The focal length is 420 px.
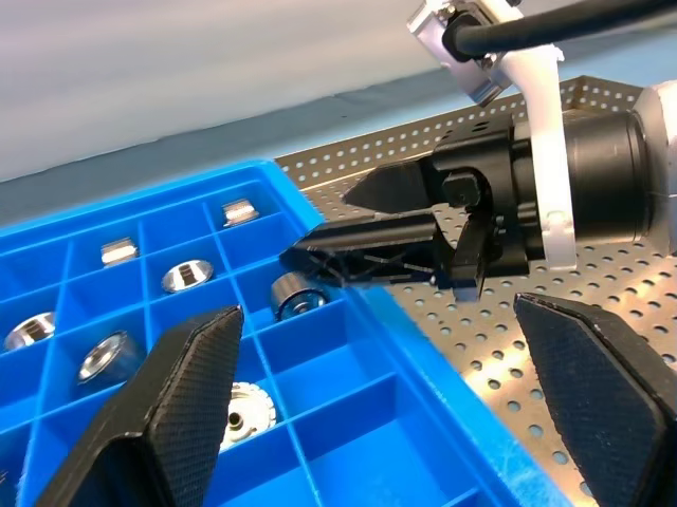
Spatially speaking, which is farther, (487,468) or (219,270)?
(219,270)

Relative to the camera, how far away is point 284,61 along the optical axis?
60.6 centimetres

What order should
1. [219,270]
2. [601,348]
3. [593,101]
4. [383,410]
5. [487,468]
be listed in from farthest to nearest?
[593,101]
[219,270]
[383,410]
[487,468]
[601,348]

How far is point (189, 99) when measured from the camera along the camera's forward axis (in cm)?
58.2

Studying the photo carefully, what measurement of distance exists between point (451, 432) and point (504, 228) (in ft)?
0.252

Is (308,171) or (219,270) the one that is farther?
(308,171)

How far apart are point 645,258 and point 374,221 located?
0.872ft

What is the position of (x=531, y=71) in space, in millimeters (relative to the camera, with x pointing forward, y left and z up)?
(125, -58, 57)

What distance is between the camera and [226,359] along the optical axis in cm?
9.2

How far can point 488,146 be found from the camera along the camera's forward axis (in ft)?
0.473

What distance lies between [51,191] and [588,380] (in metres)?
0.587

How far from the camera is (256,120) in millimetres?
609

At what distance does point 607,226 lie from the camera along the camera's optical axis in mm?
135

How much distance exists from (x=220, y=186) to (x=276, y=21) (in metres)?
0.347

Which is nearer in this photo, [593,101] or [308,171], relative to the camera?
[308,171]

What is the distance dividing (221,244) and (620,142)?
0.783 ft

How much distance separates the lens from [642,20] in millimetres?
80

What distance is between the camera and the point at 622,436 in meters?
0.066

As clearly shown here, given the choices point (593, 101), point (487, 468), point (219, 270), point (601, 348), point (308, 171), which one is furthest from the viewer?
point (593, 101)

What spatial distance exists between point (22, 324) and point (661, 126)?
32.7 centimetres

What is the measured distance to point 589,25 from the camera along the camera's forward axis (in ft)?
0.278

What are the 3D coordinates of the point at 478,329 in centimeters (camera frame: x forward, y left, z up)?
(26.6, -8.8, -4.5)

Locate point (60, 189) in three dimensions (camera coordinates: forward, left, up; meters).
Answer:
(0.501, 0.338, 0.083)
